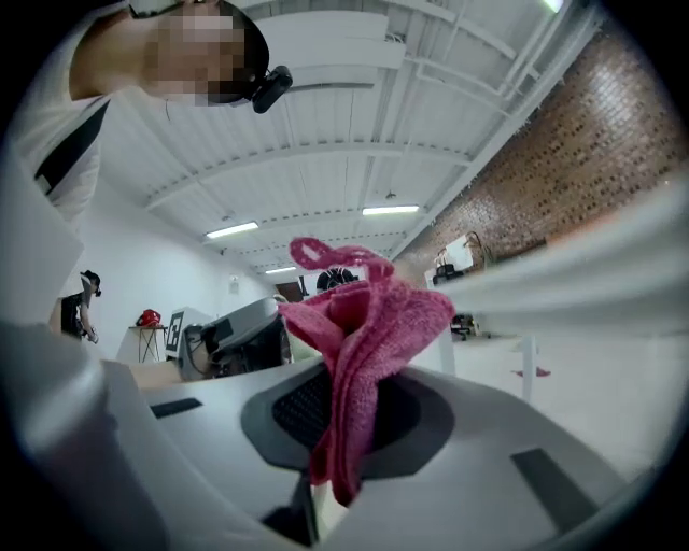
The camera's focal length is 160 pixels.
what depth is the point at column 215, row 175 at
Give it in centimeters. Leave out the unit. 176.3
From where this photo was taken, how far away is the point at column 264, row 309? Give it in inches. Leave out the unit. 5.8
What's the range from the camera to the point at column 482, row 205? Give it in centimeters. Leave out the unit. 209.0
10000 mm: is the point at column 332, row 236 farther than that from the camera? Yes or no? No.
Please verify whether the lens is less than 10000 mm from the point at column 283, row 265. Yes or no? Yes.
